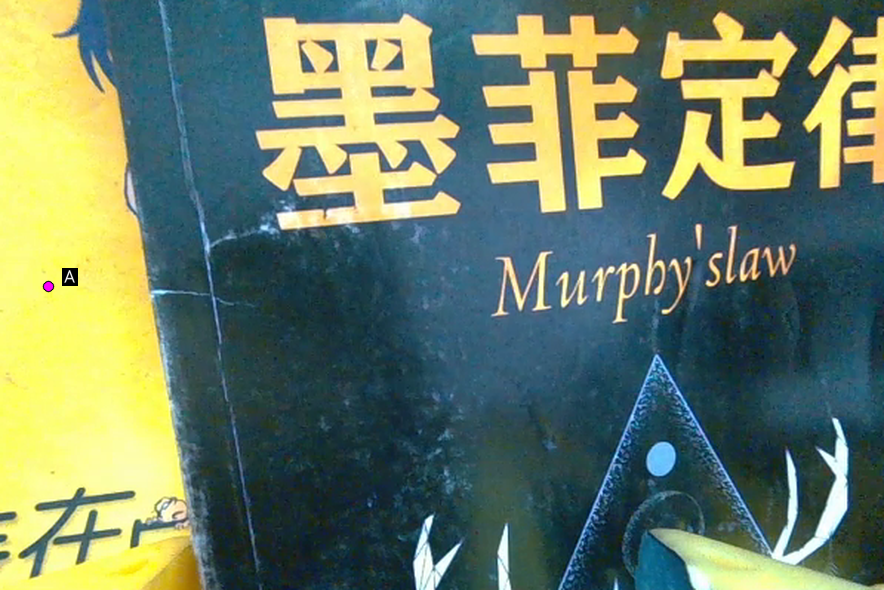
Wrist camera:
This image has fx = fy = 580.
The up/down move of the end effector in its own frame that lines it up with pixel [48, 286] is 4.4 centimetres up.
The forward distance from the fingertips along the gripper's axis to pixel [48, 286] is 0.8 centimetres.
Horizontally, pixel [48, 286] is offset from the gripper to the left.
